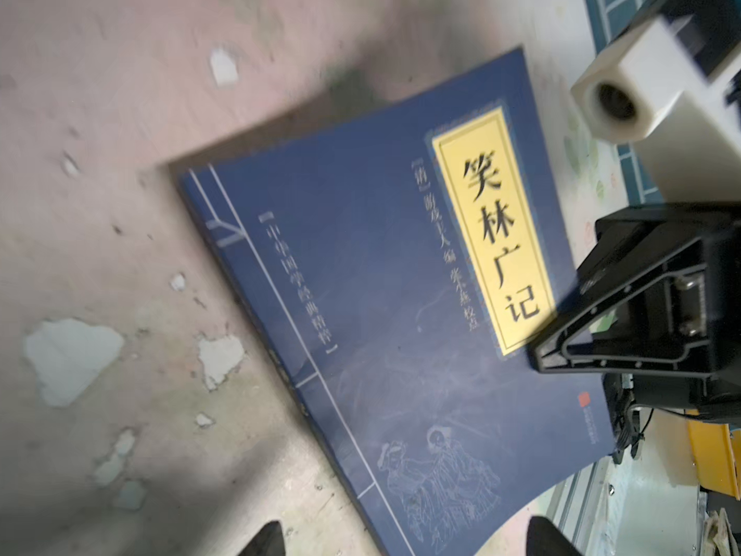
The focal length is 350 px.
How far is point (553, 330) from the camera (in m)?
0.15
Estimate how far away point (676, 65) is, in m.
0.11
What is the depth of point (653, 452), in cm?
50.7
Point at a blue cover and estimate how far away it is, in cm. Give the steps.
Pixel: (450, 433)
Edge pixels: (352, 121), (501, 524)
Size in pixels = √((501 − 352)² + (524 − 121)²) = 430 px
True size ≈ 17.3 cm
Distance = focal length × true size / size in pixels = 350 × 17.3 / 430 = 14.1 cm
